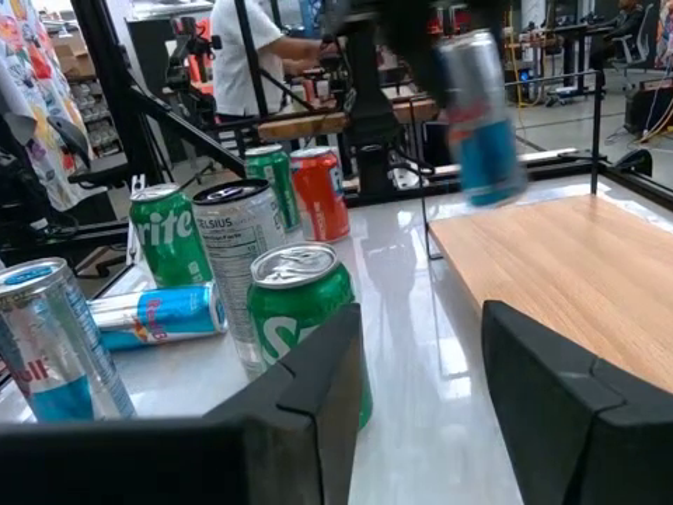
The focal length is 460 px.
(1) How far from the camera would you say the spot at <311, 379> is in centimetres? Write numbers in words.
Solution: seven centimetres
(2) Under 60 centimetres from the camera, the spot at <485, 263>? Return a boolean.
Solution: true
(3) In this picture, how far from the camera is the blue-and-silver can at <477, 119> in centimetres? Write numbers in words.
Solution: thirty-five centimetres
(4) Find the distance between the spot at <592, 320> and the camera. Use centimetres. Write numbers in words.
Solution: twenty-nine centimetres
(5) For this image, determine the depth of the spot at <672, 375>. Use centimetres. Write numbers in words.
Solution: twenty-three centimetres
